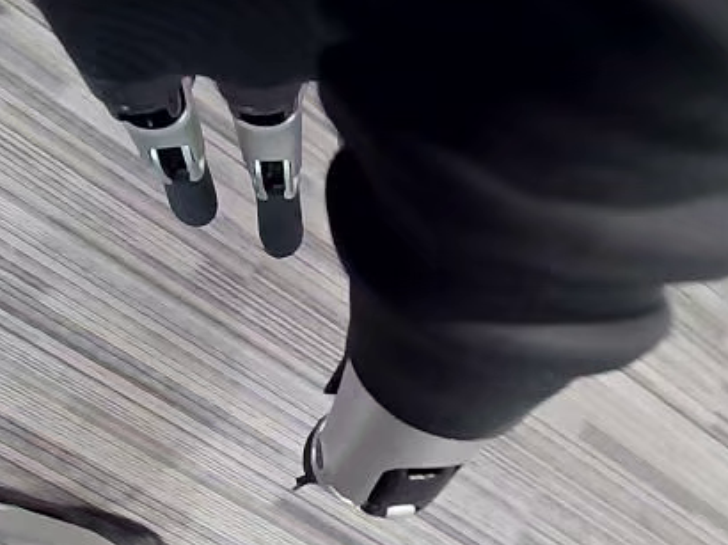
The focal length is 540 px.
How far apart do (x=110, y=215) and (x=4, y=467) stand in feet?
0.871

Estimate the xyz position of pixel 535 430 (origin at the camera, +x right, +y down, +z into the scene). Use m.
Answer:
(0.226, 0.210, 0.701)

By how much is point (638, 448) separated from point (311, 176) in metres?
0.589

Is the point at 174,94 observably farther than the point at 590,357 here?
Yes

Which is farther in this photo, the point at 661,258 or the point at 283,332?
the point at 283,332

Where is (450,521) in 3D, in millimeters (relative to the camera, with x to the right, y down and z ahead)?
(103, 298, 622)

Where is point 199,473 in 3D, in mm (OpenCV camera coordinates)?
(-169, 208, 531)

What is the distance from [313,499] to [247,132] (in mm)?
502

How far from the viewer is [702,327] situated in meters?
0.861

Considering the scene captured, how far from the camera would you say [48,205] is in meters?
0.543

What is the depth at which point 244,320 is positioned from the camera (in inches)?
23.07

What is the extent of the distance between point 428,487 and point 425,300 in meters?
0.061

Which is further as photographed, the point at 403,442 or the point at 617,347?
the point at 403,442

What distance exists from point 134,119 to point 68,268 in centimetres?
46.7

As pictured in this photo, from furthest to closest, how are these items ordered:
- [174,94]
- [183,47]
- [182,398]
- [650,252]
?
1. [182,398]
2. [174,94]
3. [183,47]
4. [650,252]

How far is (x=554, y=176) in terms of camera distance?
63mm

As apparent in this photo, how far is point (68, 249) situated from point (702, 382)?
89.1 cm

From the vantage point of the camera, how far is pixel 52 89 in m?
0.572

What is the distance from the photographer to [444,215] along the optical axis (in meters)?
0.069

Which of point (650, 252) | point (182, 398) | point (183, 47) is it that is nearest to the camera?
point (650, 252)

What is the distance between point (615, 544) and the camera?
70.5cm

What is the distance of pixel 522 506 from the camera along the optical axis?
26.16 inches

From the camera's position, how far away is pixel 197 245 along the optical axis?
23.16 inches
